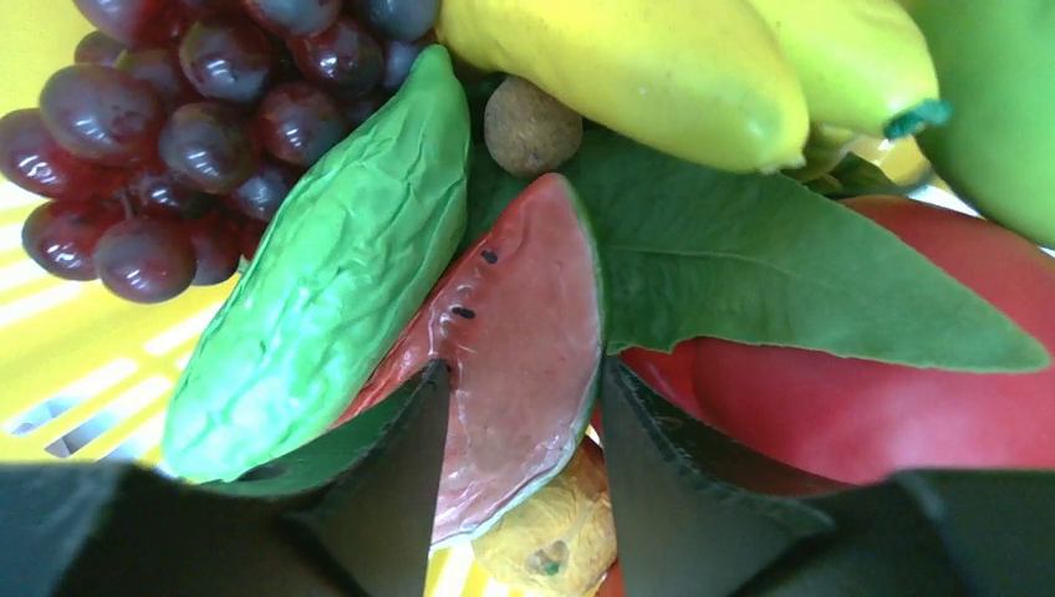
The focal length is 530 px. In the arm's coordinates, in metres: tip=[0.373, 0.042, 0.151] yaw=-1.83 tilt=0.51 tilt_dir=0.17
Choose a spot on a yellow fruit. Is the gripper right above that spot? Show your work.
Yellow fruit: at (672, 69)
Where the gripper would land: (515, 362)
Gap right in the picture: about 0.035 m
Gap up in the picture: about 0.076 m
Picture right, in the arm's axes = (cos(yaw), sin(yaw)) = (cos(-1.83), sin(-1.83)) = (-0.256, -0.967)
Picture up, in the arm's axes = (-sin(yaw), cos(yaw)) = (0.967, -0.256)
Move = gap right * picture right + gap up * picture up = 0.035 * (-0.256, -0.967) + 0.076 * (0.967, -0.256) = (0.065, -0.053) m
New position = tip + move = (0.373, 0.042) + (0.065, -0.053) = (0.438, -0.011) m
Distance to move = sqrt(0.065^2 + (-0.053)^2) = 0.084 m
Lined up (within 0.02 m)? 0.084 >= 0.02, so no
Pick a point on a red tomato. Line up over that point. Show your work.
Red tomato: at (851, 417)
Where the gripper would land: (515, 362)
Gap right in the picture: about 0.073 m
Gap up in the picture: about 0.017 m (measured parallel to the ground, though from here the point appears below the landing spot)
Picture right, in the arm's axes = (cos(yaw), sin(yaw)) = (cos(-1.83), sin(-1.83)) = (-0.256, -0.967)
Picture up, in the arm's axes = (-sin(yaw), cos(yaw)) = (0.967, -0.256)
Move = gap right * picture right + gap up * picture up = 0.073 * (-0.256, -0.967) + 0.017 * (0.967, -0.256) = (-0.002, -0.075) m
New position = tip + move = (0.373, 0.042) + (-0.002, -0.075) = (0.371, -0.033) m
Distance to move = sqrt((-0.002)^2 + (-0.075)^2) = 0.075 m
Lined up already (within 0.02 m)? 0.075 >= 0.02, so no
